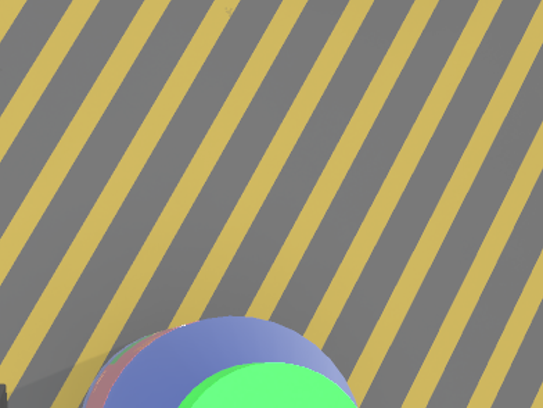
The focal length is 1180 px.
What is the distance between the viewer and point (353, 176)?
0.966 ft

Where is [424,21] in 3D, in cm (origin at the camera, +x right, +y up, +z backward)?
(3.9, 4.7, -30.4)

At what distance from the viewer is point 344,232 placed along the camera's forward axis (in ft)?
0.958

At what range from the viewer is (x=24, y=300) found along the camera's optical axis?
10.79 inches

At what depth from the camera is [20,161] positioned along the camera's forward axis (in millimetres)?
278

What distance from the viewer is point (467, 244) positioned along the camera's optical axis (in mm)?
298

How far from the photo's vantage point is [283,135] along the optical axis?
0.959 ft

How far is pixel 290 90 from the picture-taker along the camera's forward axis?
11.58 inches

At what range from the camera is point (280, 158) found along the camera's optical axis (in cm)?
29.1

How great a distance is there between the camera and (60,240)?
10.93 inches
